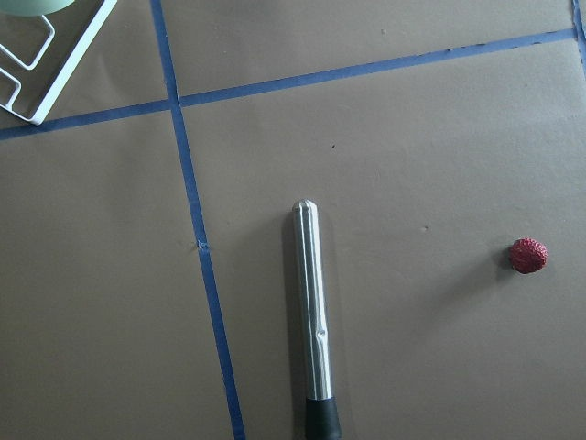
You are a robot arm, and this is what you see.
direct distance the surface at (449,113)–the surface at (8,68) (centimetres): 40.8
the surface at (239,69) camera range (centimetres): 39.9
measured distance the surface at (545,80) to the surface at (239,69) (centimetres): 29.7
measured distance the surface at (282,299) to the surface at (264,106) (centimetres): 17.9
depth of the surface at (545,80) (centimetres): 41.4
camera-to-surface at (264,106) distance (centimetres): 39.8
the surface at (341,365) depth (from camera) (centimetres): 38.9
